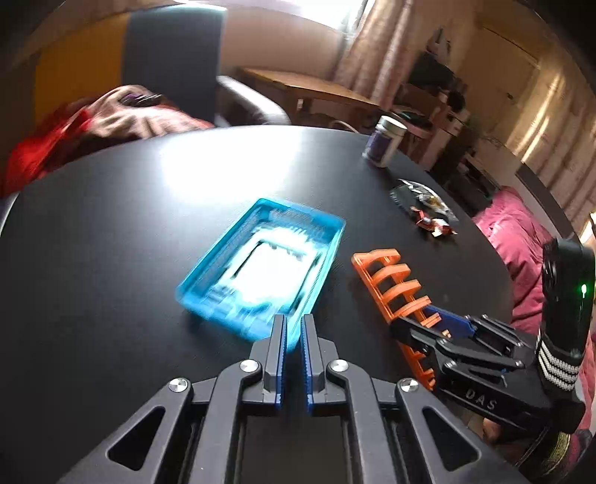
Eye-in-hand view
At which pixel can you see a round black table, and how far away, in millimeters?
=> <112, 242>, 169mm
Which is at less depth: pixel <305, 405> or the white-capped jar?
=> pixel <305, 405>
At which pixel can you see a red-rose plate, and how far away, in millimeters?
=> not in this picture
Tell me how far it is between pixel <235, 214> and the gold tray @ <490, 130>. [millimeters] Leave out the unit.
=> not found
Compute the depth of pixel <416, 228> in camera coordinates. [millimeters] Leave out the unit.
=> 306
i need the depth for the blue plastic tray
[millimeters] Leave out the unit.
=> 189
